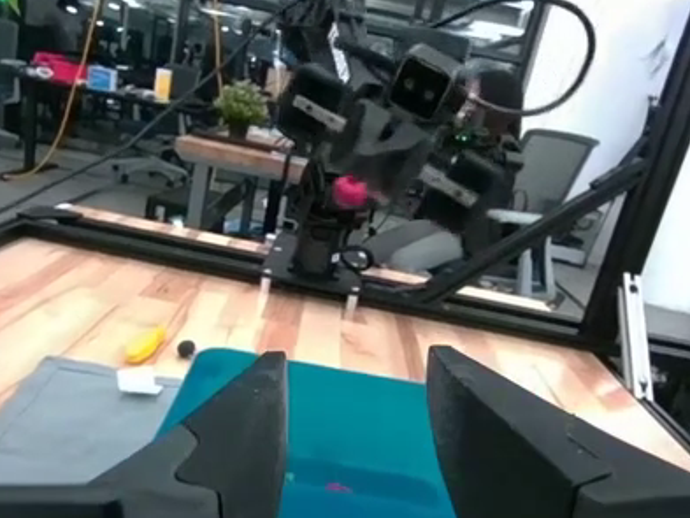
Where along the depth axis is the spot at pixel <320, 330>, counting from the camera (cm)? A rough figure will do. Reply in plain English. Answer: Seen from the camera, the spot at pixel <320, 330> lies at a depth of 61 centimeters.
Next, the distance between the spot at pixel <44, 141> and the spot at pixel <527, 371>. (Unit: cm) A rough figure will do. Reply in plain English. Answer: Going straight from the spot at pixel <44, 141> to the spot at pixel <527, 371> covers 421 centimeters.
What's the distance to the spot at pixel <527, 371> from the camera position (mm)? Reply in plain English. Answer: The spot at pixel <527, 371> has a depth from the camera of 635 millimeters.
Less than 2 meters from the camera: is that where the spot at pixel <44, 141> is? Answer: No
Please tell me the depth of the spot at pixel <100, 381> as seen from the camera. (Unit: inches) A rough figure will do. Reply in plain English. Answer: The range from the camera to the spot at pixel <100, 381> is 16 inches.
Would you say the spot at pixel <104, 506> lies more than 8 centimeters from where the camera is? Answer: No
